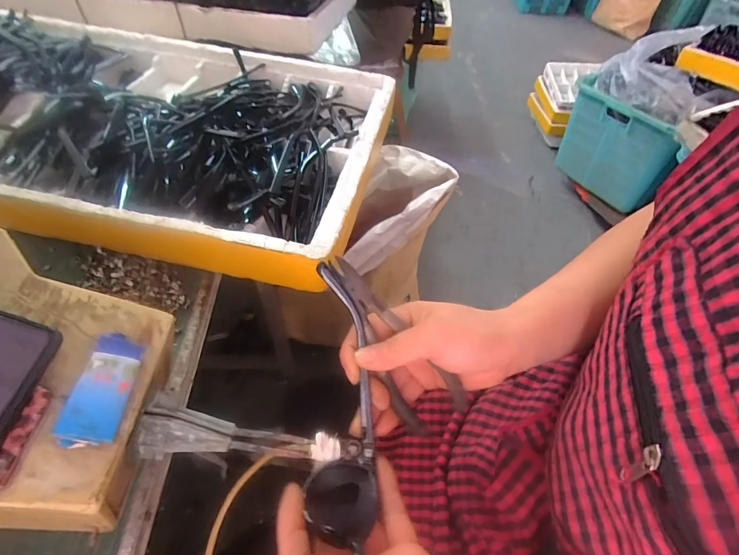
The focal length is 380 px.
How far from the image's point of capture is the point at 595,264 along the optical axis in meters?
0.322

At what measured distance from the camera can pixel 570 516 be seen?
0.781 ft

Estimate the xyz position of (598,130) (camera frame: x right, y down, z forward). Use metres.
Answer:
(0.829, -0.532, 1.389)

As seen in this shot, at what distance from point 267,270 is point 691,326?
302 mm

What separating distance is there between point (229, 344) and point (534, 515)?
90.0 cm

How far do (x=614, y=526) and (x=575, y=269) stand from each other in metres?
0.188

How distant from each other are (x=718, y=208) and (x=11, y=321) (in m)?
0.358

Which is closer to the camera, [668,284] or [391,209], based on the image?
[668,284]

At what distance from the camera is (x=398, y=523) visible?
25.3 centimetres

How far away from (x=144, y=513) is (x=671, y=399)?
324 millimetres

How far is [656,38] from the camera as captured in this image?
1.374 metres

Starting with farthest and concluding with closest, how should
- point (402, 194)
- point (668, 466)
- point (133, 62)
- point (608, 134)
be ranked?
point (608, 134) > point (402, 194) > point (133, 62) > point (668, 466)

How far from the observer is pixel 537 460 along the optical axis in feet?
1.001

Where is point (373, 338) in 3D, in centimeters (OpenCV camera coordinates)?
(0.3, 4.6, 28.7)

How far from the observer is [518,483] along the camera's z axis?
0.978ft

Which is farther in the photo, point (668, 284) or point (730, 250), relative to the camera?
point (668, 284)

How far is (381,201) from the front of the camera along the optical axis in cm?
89.6

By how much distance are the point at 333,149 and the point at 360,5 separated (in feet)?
3.467

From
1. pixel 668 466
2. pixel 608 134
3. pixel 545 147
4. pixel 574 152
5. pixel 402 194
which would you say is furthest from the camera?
pixel 545 147

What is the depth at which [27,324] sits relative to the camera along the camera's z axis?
17.7 cm

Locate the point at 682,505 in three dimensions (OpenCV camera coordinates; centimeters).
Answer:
(13.2, 9.6, 16.2)

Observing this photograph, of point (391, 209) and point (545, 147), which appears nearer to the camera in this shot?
point (391, 209)

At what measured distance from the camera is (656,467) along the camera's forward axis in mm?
176
